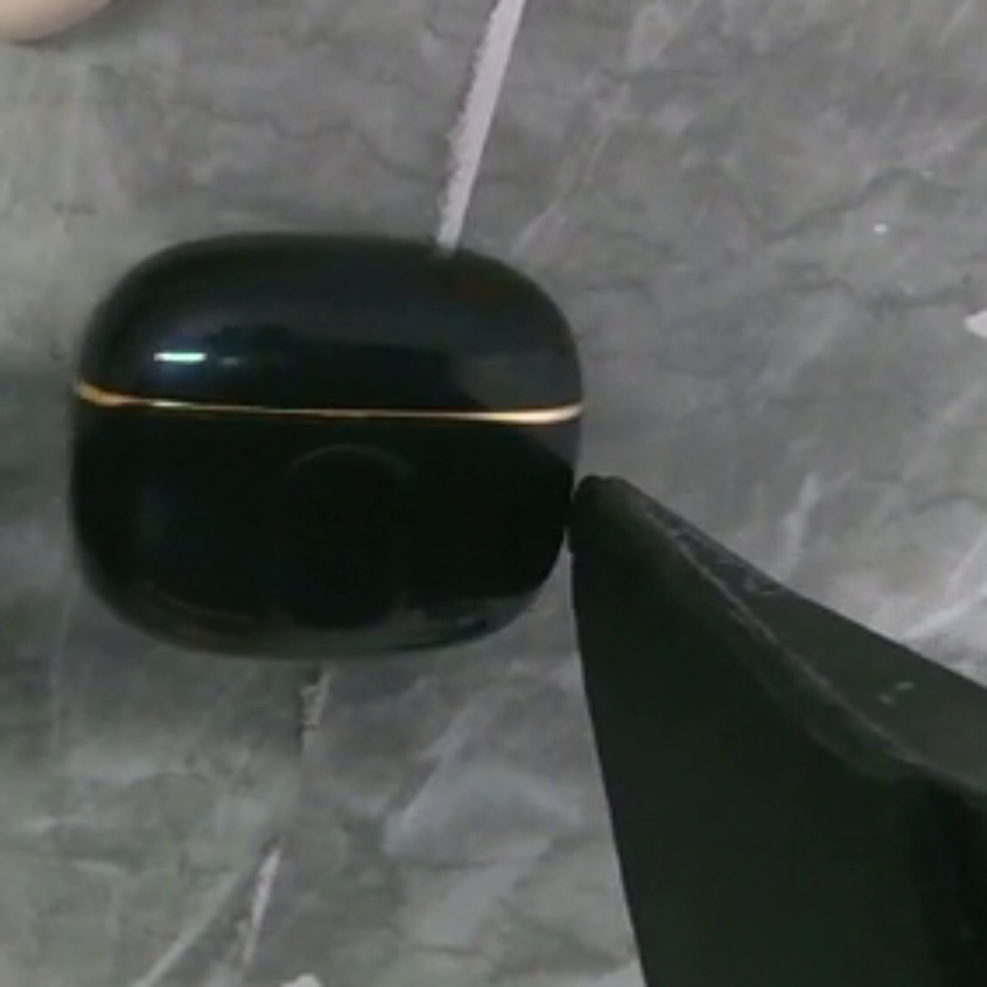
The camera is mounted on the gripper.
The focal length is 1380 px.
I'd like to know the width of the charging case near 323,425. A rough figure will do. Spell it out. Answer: five centimetres
